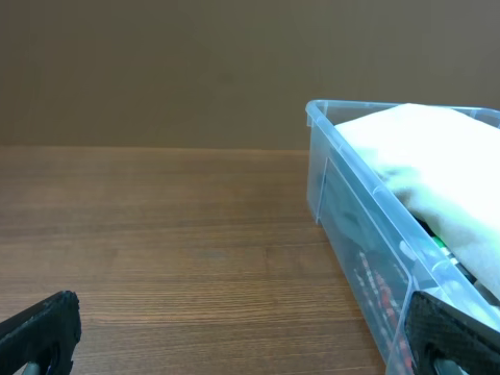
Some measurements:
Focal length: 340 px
The gap between the jaw tips and the white garment at x=491, y=193 is about 26 centimeters.
The gap between the jaw tips and the container at x=394, y=261 is about 17 centimeters.
